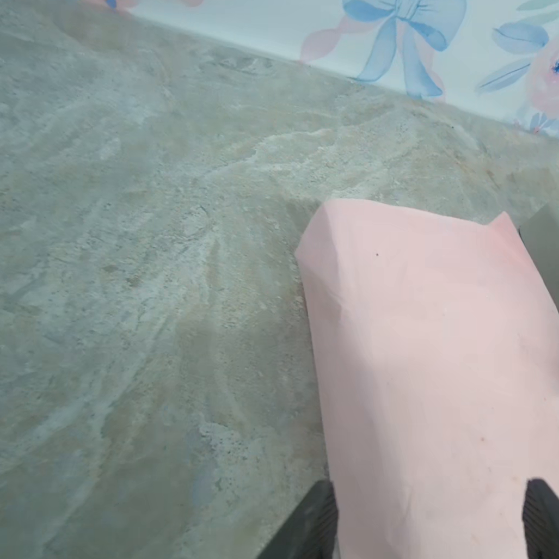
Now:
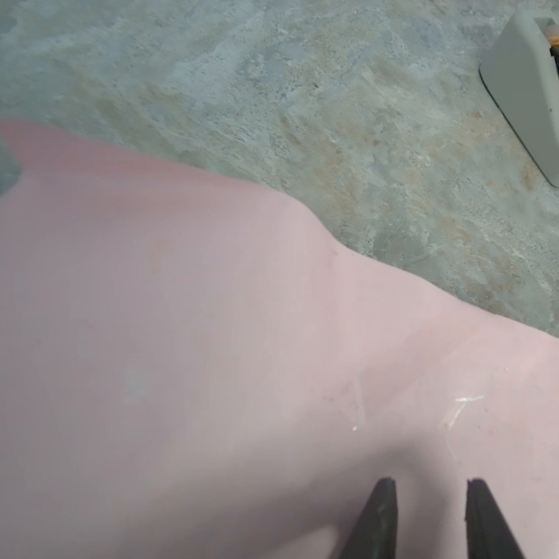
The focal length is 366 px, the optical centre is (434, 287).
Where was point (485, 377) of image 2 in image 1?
[509, 420]
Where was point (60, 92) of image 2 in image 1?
[269, 195]
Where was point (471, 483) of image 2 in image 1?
moved
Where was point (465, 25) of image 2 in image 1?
[513, 199]
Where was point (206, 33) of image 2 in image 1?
[352, 176]
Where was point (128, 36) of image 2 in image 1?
[310, 170]
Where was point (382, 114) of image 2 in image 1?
hidden
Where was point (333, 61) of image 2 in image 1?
[424, 205]
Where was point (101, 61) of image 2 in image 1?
[293, 181]
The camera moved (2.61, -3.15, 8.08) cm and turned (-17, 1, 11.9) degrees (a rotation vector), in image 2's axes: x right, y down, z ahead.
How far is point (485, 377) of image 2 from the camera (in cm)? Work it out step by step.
Match in image 1: (509, 420)
Lens distortion: small, but non-square pixels can throw off triangulation
Depth: about 12.7 cm
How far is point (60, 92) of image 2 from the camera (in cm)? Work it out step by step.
Match in image 1: (269, 195)
Lens distortion: small, but non-square pixels can throw off triangulation
Depth: about 17.7 cm
